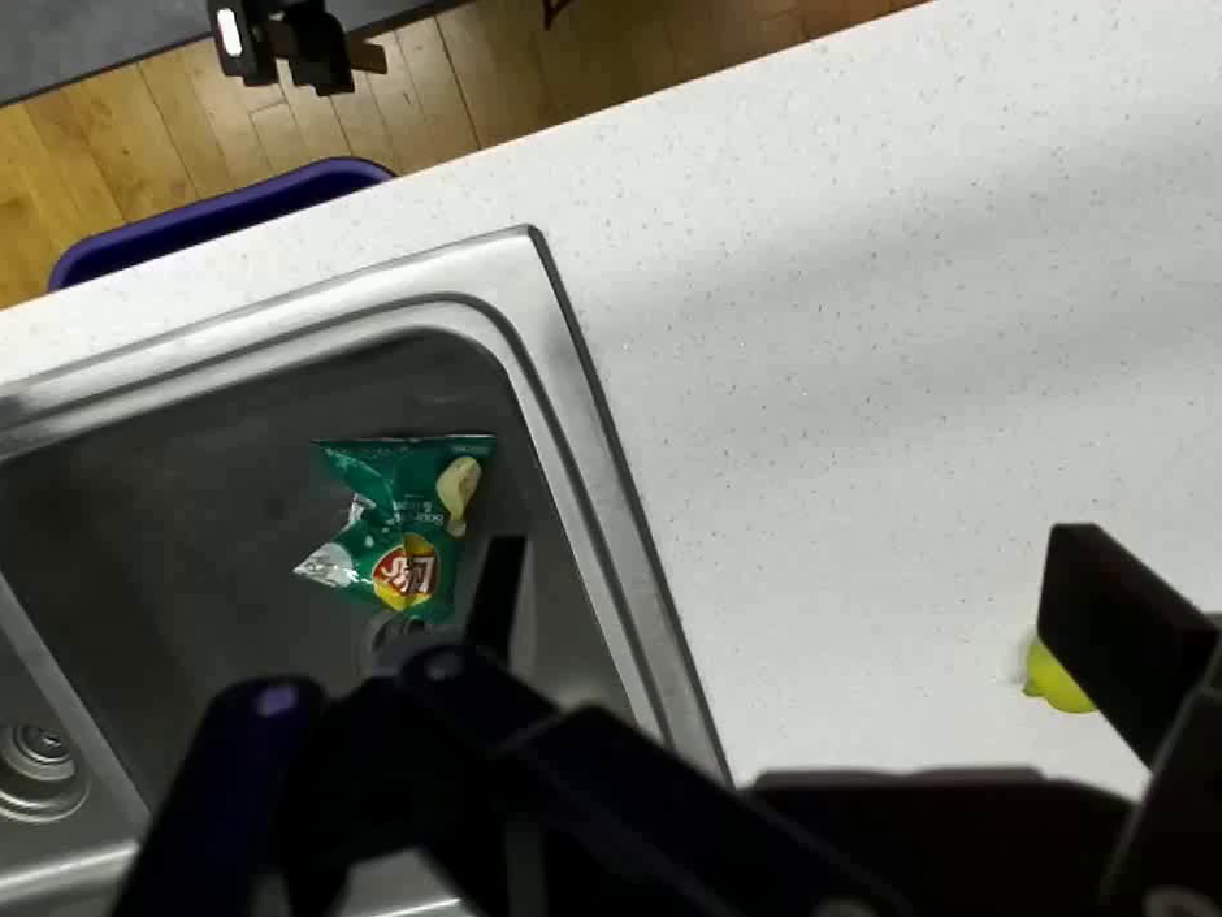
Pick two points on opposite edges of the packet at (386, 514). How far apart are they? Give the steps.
Physical size ~ 11.7 cm
Edges: (364, 599), (407, 438)
Size in pixels = sqrt((407 - 364)**2 + (599 - 438)**2) = 167 px
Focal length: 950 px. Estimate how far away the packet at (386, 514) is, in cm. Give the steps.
Depth = focal length * physical size / size in pixels = 950 * 11.7 / 167 = 66.6 cm
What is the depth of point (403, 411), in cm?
69.4
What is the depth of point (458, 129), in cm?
131.9
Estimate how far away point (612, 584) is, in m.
0.600
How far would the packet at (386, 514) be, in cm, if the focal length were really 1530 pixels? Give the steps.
Depth = focal length * physical size / size in pixels = 1530 * 11.7 / 167 = 107.2 cm
